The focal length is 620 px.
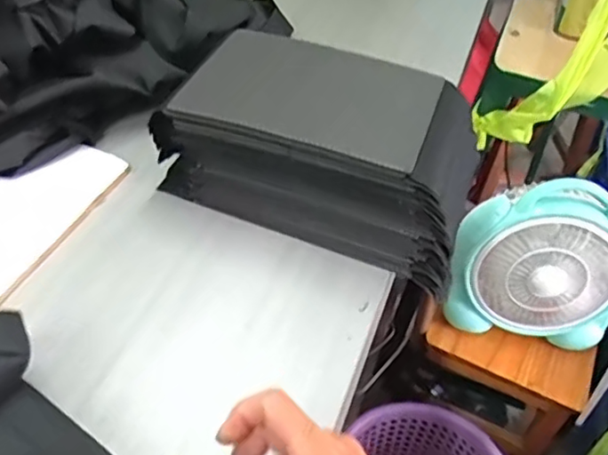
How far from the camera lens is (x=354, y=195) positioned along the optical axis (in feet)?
1.731

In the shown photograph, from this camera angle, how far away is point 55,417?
15.50 inches

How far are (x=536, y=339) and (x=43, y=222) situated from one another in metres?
0.656

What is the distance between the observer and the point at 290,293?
1.736ft

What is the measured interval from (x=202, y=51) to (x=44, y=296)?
308 mm

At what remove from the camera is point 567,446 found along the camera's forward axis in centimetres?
115.5

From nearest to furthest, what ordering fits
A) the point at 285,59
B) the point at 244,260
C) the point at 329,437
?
the point at 329,437, the point at 244,260, the point at 285,59

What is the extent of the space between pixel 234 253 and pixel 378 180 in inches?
5.74

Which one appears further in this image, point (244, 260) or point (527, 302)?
point (527, 302)

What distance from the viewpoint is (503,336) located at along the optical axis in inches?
34.05

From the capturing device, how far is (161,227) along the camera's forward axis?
57.5cm

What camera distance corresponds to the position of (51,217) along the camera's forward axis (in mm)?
569

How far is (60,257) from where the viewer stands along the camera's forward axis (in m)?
0.547

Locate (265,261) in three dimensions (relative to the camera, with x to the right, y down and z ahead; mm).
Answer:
(-34, 30, 551)

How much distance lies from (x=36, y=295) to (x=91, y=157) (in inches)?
6.33

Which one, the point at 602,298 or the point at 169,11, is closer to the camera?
the point at 169,11

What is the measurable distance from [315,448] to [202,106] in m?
0.396

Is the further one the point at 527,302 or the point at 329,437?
the point at 527,302

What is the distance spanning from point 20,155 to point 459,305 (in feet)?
1.902

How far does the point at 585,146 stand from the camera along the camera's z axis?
171.6 centimetres

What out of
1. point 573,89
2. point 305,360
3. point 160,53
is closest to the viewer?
point 305,360

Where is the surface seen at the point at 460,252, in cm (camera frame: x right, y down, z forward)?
(20.6, 3.3, 82.1)

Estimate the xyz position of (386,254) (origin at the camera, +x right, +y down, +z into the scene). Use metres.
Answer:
(0.073, 0.024, 0.552)
